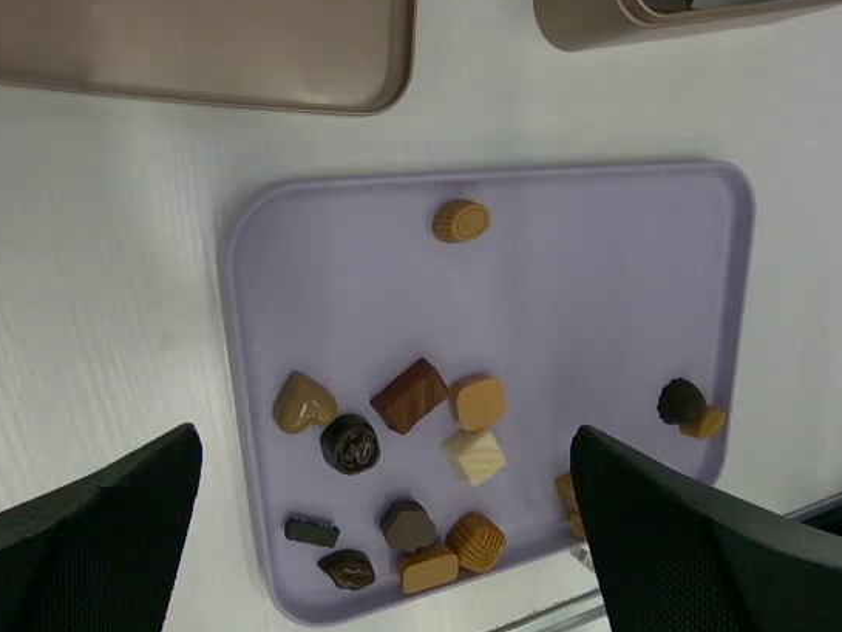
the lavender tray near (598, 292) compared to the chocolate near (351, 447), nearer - the chocolate
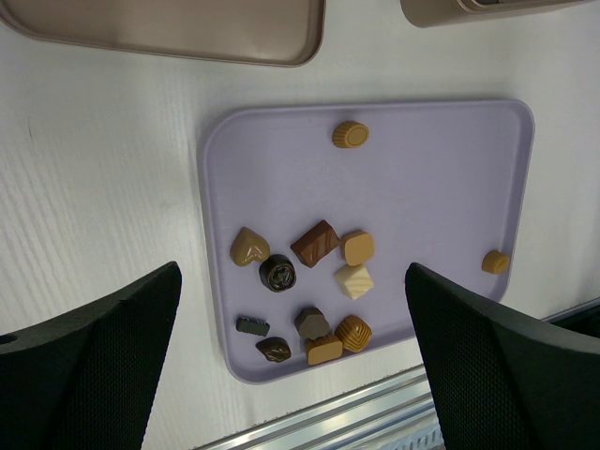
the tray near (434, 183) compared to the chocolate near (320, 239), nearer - the chocolate
